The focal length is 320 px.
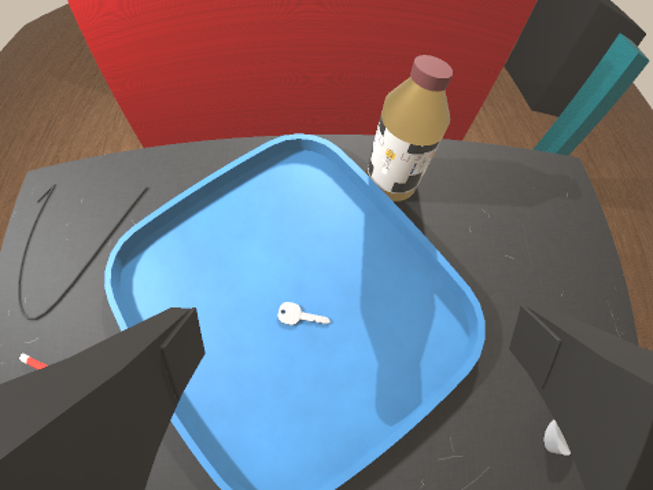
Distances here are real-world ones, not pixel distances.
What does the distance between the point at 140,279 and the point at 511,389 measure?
0.377m

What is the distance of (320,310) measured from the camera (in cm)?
27.4

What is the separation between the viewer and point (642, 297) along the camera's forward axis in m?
1.272

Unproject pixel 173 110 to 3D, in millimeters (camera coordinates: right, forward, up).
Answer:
(-362, 652, 320)

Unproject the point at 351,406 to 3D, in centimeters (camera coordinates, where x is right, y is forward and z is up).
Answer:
(2.1, 24.2, -13.5)

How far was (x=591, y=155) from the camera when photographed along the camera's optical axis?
168.9 cm

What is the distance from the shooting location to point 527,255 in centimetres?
31.1

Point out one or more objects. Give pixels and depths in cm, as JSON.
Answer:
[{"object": "key", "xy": [297, 315], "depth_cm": 26.8}, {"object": "tray", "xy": [303, 376], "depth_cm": 25.1}, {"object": "cap", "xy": [556, 439], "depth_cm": 21.3}, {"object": "bottle", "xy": [410, 128], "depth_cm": 23.1}]

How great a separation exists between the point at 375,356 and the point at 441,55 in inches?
24.02

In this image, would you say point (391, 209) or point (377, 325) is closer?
point (377, 325)

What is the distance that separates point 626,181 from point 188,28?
9.200ft

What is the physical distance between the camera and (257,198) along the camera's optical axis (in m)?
0.316

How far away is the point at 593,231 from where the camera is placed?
0.334m

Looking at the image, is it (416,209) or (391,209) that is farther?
(416,209)

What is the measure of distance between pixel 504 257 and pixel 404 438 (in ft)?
0.694

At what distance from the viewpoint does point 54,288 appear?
26.4 centimetres

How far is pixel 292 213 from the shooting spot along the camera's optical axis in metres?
0.311
